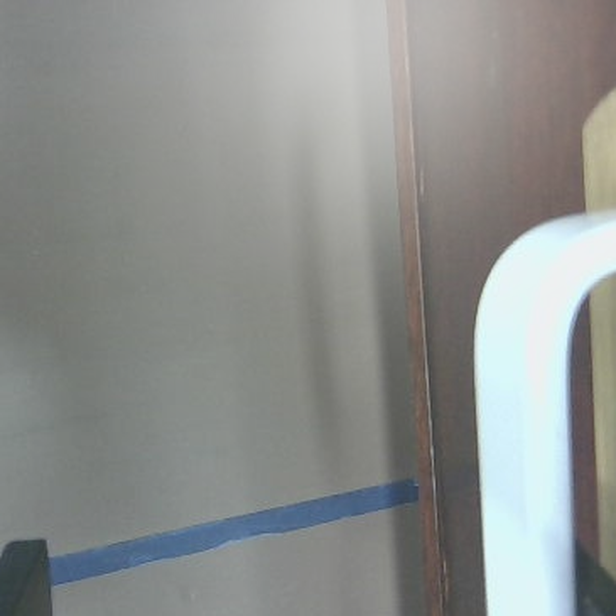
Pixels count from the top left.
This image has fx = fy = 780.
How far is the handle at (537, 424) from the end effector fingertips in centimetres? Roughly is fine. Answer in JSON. {"estimate_cm": 6}
